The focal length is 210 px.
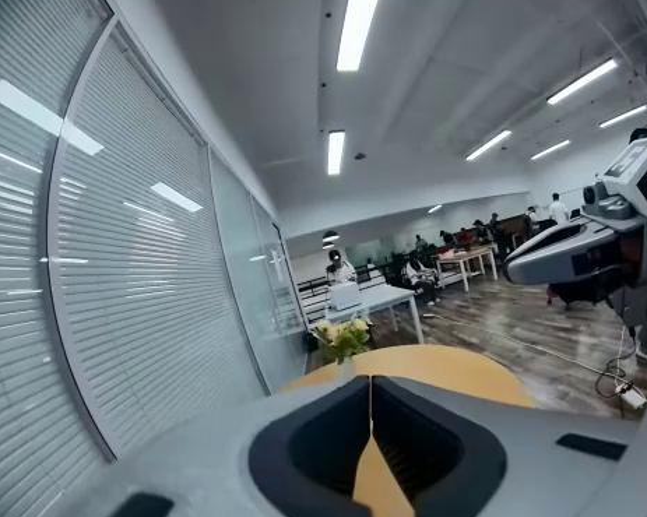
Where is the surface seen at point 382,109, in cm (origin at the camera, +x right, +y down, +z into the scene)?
(92.1, -264.8, 322.6)

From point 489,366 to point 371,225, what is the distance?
5.026 meters

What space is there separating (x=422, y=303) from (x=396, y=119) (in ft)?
12.521

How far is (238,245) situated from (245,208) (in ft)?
2.154

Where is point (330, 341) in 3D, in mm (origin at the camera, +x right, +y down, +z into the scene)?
(16, 259, 632)

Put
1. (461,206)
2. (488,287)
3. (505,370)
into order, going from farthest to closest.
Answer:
(461,206) > (488,287) > (505,370)

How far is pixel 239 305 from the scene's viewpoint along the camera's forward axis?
1.458 m

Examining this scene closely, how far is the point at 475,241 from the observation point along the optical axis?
4.717 meters

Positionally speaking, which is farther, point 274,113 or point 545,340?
point 274,113

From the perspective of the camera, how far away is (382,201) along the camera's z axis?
4.839 metres

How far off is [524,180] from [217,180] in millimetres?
7799

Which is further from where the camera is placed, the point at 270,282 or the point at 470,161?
the point at 470,161

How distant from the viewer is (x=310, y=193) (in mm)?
4849

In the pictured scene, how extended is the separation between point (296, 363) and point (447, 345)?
1930 millimetres

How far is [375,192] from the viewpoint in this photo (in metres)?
4.829

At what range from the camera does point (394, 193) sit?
481.6 cm

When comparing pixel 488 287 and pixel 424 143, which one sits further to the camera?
pixel 424 143

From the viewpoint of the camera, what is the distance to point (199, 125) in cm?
129.4

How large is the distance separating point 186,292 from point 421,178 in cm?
535.8

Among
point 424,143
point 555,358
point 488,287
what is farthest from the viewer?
point 424,143

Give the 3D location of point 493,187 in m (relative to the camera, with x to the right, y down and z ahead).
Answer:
(4.736, -2.147, 4.677)

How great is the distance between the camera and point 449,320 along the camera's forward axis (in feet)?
9.148

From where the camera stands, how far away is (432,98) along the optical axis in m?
2.922
